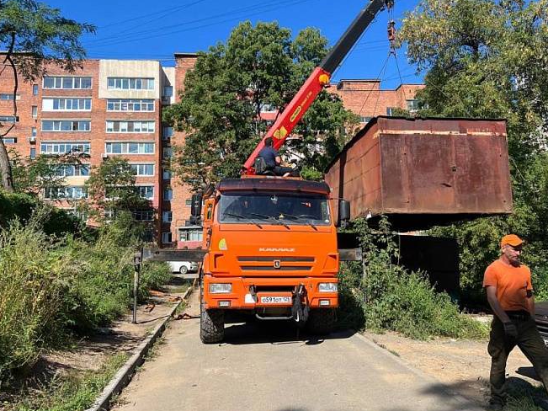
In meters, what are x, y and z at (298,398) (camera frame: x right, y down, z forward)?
(0.28, 2.22, 5.90)

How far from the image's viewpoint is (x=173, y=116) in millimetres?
29205

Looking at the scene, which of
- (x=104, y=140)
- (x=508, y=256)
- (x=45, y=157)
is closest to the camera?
(x=508, y=256)

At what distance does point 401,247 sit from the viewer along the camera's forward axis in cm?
1408

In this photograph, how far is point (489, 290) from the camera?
5.11m

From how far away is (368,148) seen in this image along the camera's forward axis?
11.3 m

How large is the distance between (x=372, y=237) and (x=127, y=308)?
22.7ft

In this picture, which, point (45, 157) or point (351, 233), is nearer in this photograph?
point (351, 233)

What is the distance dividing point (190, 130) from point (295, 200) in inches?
832

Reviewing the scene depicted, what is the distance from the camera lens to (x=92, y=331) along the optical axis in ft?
31.3

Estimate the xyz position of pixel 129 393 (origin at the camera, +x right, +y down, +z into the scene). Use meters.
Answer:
(-1.79, 2.33, 6.45)

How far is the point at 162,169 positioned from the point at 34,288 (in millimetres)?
54113

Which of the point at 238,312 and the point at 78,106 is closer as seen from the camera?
the point at 238,312

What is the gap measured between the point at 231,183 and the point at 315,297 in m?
2.57

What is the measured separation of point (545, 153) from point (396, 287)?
43.1 feet

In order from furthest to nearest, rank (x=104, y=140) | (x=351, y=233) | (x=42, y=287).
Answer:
(x=104, y=140) → (x=351, y=233) → (x=42, y=287)

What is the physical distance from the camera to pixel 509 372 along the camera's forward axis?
6982 millimetres

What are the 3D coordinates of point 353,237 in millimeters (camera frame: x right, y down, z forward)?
(2276, 894, 14403)

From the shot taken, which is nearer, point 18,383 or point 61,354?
point 18,383

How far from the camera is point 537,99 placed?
21383 mm

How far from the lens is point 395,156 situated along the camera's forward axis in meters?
10.3

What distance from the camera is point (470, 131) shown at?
34.3ft

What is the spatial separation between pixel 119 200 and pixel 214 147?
2426 centimetres
